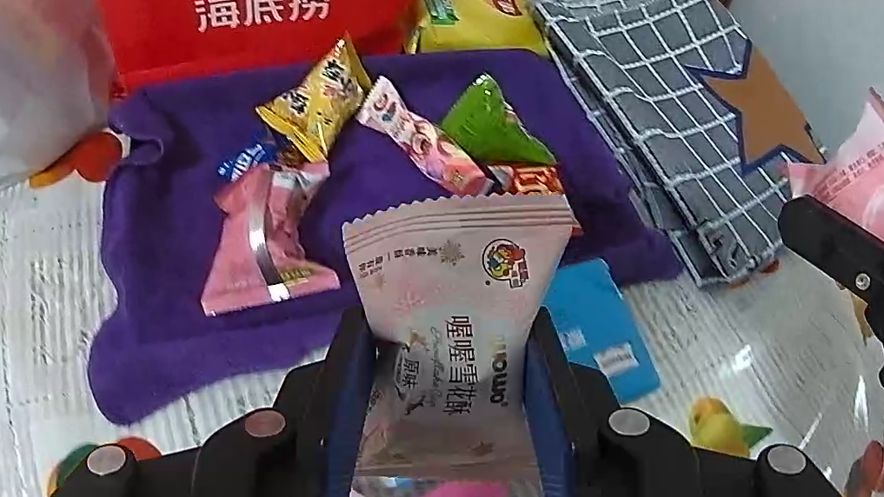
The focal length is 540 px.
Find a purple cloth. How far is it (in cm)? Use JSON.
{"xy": [156, 349], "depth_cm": 24.1}
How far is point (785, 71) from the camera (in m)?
0.590
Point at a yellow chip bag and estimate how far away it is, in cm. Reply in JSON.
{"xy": [475, 8], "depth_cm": 45.9}
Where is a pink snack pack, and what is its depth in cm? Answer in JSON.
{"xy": [258, 267], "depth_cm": 28.2}
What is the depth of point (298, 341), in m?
0.273
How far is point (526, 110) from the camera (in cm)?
43.0
